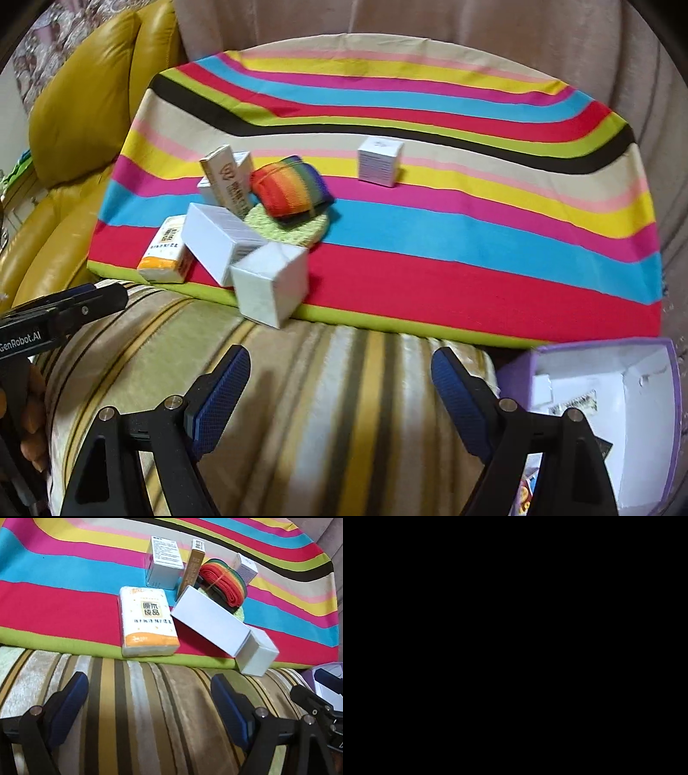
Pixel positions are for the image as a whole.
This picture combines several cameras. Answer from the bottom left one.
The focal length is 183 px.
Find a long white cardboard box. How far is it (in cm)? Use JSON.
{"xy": [209, 625], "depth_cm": 17.5}
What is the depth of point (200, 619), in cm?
17.6
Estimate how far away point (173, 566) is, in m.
0.211
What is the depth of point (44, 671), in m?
0.129
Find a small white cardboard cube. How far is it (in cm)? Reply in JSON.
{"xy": [257, 654], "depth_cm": 16.5}
